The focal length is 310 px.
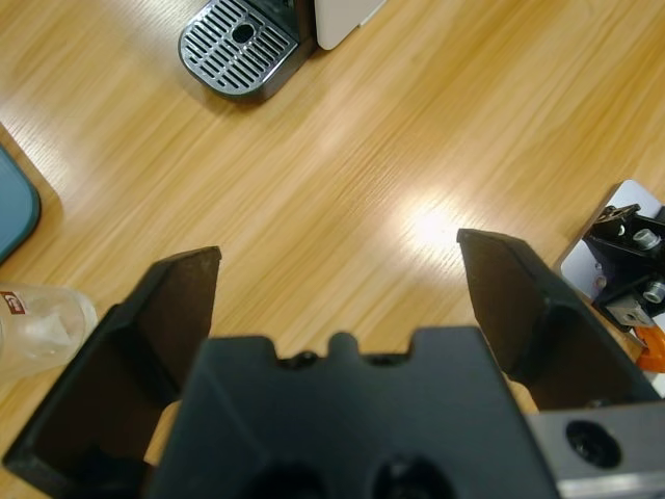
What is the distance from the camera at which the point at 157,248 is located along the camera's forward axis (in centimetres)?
26.4

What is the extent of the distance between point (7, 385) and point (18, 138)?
0.218 m

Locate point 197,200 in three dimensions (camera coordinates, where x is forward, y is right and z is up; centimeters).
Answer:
(26.7, -12.3, 6.0)

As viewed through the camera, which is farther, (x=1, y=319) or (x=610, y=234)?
(x=610, y=234)

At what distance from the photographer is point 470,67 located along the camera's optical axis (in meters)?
0.278

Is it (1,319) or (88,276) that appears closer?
(1,319)

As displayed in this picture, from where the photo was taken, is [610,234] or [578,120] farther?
[578,120]

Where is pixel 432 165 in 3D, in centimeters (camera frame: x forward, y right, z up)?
(27.2, 8.2, 9.1)

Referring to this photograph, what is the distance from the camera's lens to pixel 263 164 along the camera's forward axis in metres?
0.270

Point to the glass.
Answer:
(36,327)

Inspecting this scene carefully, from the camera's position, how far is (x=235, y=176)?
0.269m

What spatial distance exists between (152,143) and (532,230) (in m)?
0.341

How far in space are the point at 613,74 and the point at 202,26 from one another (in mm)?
371

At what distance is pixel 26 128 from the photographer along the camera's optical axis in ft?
0.879

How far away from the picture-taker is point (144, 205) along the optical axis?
26.6 centimetres

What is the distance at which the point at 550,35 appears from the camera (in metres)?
0.281

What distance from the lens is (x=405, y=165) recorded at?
272 millimetres

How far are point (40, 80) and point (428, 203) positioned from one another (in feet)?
1.218
